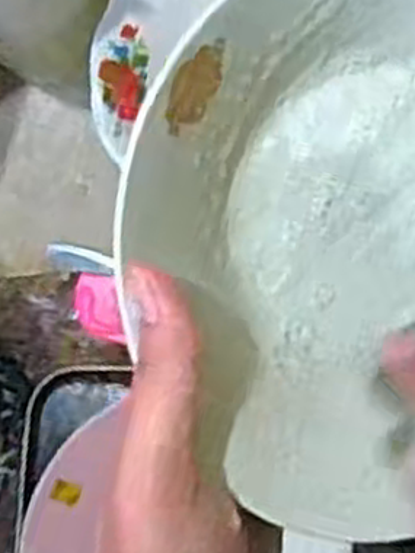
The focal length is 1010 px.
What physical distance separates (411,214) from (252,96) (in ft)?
0.263

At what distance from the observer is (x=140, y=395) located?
289mm

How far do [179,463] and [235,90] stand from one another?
0.360 feet

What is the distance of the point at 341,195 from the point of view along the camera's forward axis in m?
0.346

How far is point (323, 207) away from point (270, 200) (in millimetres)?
20

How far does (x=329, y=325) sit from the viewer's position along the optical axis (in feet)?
1.158

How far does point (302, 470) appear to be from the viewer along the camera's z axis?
331 mm

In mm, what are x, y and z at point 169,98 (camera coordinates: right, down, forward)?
(-11, -51, 288)

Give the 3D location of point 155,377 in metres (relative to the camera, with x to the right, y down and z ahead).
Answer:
(-0.014, 0.027, 0.288)

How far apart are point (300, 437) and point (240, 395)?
0.025m

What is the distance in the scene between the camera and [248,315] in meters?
0.337

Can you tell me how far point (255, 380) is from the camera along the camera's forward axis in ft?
1.099

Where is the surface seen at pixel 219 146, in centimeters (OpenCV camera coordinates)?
(0.4, -4.0, 31.4)

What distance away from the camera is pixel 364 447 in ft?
1.122

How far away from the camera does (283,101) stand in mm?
333

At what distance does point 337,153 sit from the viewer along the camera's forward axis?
0.343 meters

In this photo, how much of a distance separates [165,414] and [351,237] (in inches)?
4.01

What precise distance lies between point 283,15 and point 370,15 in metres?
0.037
